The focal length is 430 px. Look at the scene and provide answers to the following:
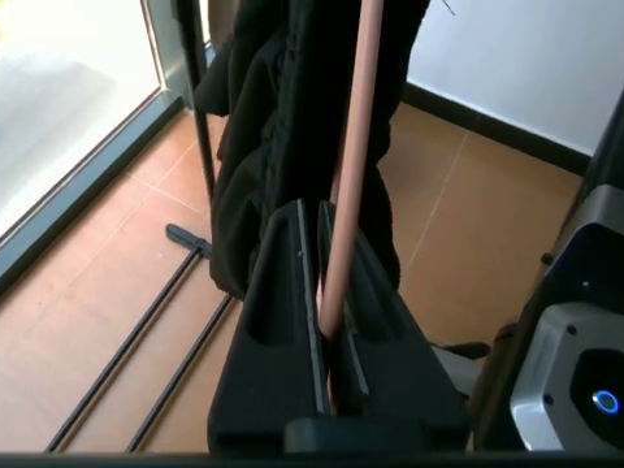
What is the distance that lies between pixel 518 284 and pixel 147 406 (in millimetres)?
1106

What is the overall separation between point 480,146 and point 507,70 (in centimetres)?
27.2

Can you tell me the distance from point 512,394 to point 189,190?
118.9 cm

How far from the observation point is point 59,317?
3.609 ft

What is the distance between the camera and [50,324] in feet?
3.575

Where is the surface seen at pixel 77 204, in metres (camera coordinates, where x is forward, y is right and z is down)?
(1.238, -0.719, -0.090)

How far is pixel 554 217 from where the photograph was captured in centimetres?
145.6

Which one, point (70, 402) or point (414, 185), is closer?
point (70, 402)

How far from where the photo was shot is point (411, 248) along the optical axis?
1327 mm

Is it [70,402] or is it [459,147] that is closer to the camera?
[70,402]

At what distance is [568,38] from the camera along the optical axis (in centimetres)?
125.6

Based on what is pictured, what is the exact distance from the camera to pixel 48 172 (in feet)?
3.992

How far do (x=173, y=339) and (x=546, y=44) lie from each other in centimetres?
137.2

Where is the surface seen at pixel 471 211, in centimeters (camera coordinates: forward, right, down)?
(142.5, 51.8, -7.5)

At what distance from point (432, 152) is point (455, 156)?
0.084 meters

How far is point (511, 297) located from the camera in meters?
1.292

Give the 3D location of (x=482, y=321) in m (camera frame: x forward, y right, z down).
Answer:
(1.239, 0.484, 0.250)

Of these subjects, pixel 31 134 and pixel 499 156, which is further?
pixel 499 156

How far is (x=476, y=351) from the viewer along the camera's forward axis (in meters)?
1.040

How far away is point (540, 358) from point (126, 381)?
0.993 metres

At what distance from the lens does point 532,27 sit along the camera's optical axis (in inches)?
50.17
